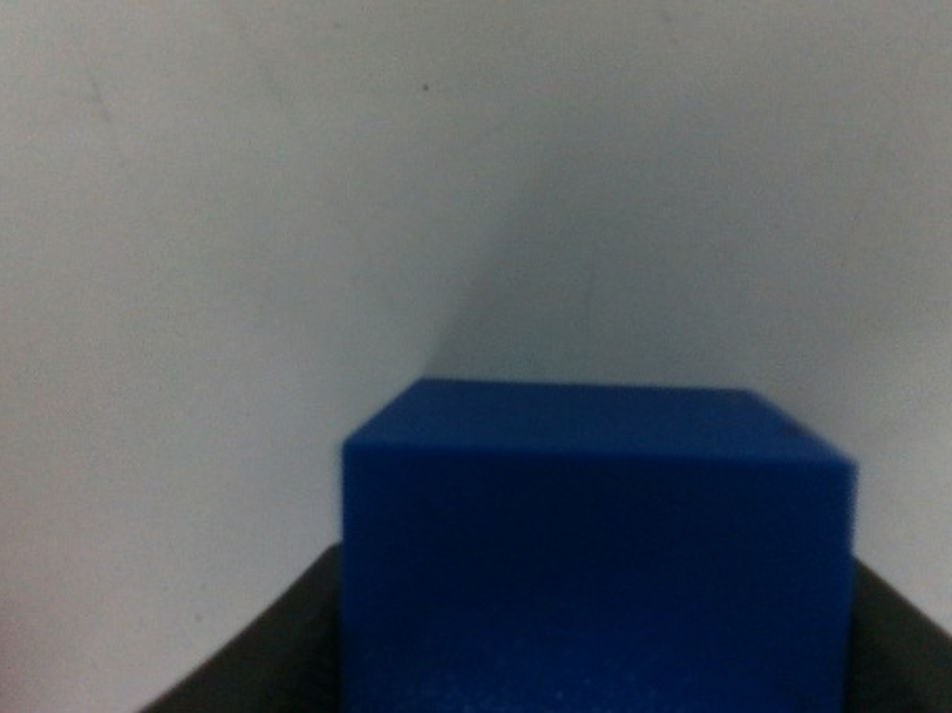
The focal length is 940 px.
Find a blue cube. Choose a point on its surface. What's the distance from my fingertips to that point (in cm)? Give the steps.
Where the fingertips would meet: at (571, 636), depth ~ 11.9 cm
Blue cube: at (599, 530), depth ~ 9.7 cm
Ahead = object depth - fingertip depth = 9.7 - 11.9 = -2.2 cm
Right of the fingertips ~ 0.2 cm
Down from the fingertips ~ -1.7 cm
Straight-line distance = sqrt(ahead**2 + right**2 + down**2) = sqrt((-2.2)**2 + 0.2**2 + (-1.7)**2) = 2.8 cm
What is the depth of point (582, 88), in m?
0.138
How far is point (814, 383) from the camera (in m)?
0.141
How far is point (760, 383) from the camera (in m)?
0.141
